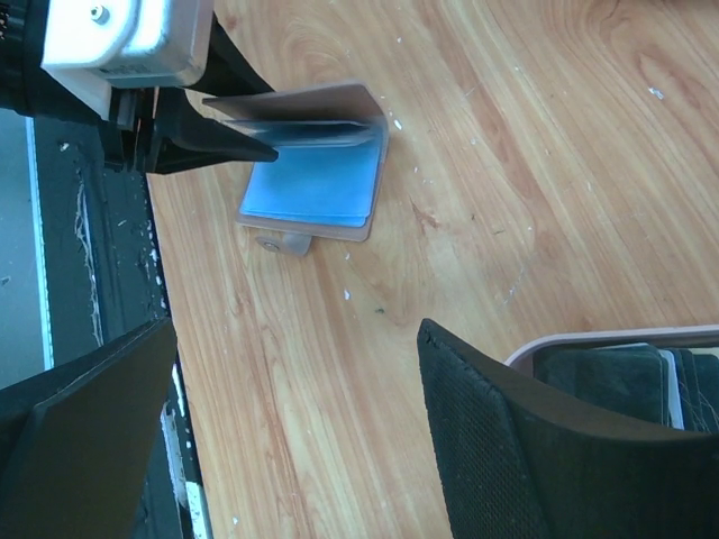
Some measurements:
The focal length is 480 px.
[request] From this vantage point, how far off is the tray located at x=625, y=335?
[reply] Approximately 23.3 centimetres.
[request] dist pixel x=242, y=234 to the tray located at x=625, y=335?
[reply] Approximately 25.2 centimetres.
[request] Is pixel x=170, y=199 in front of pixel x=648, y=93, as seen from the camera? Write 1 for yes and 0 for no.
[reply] 0
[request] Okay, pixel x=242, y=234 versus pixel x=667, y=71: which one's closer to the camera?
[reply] Pixel x=667, y=71.
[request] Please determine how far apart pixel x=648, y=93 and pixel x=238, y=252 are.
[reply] Approximately 28.1 centimetres.
